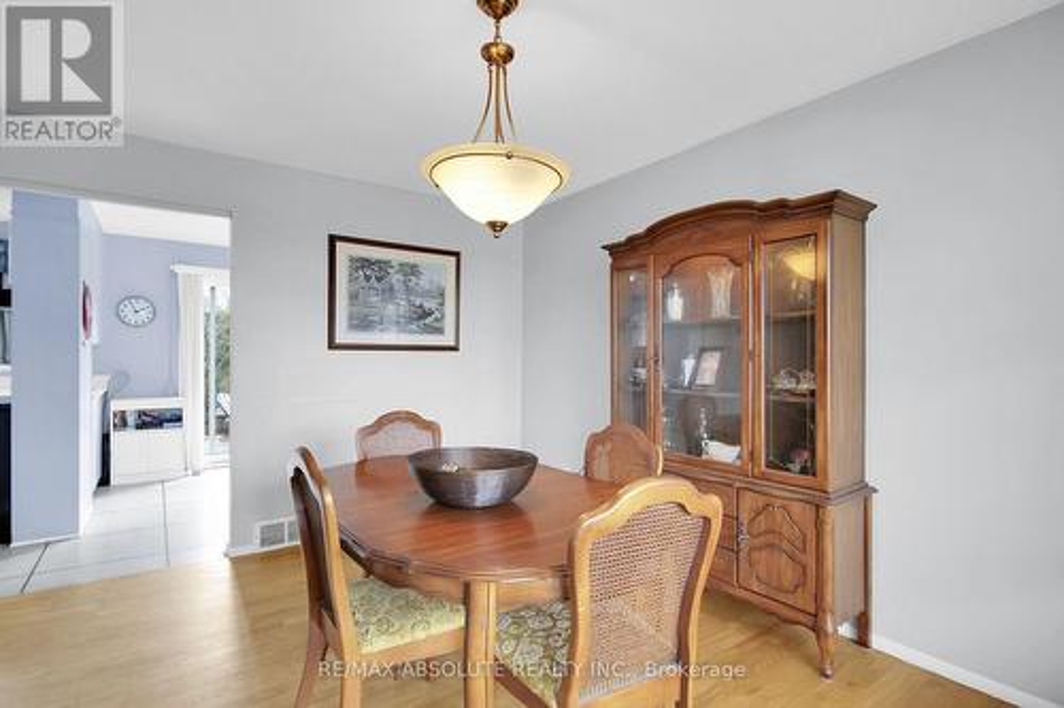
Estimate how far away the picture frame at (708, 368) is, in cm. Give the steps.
Edge pixels: (711, 349), (704, 388)
Actual size ≈ 19.6 cm
Size in pixels = √((711 − 704)² + (388 − 349)²) = 40 px
Focal length ≈ 540 px
Depth = focal length × actual size ÷ size in pixels = 540 × 19.6 ÷ 40 = 264.6 cm
